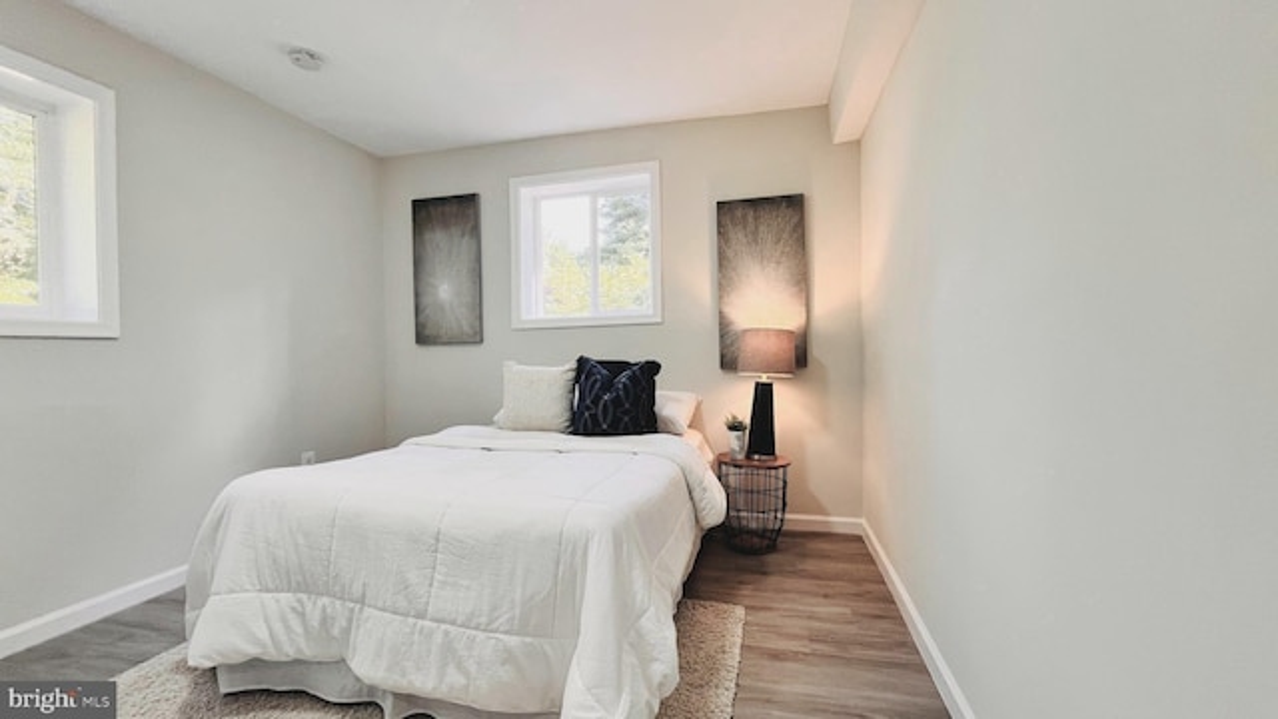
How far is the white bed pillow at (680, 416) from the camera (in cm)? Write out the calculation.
Endpoints: (677, 391), (677, 435)
Physical size ≈ 25.8 cm
Apparent size = 435 − 391 = 44 px
Focal length ≈ 530 px
Depth = focal length × physical size / apparent size = 530 × 25.8 / 44 = 310.8 cm
